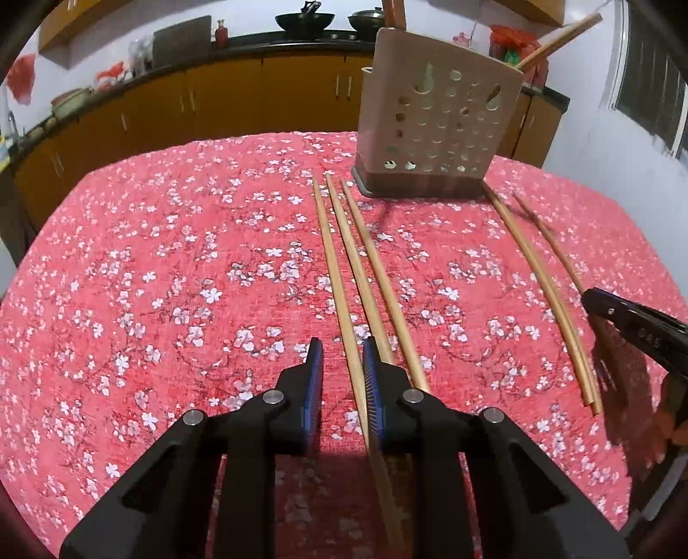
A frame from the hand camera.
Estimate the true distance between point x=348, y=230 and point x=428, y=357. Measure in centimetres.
10.3 cm
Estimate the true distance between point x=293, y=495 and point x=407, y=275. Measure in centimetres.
14.0 cm
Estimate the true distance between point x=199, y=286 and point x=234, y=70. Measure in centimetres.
124.9 cm
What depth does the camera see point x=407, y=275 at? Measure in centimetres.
16.7 cm
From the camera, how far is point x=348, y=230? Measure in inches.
7.4 in
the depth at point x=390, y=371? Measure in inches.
3.5 in
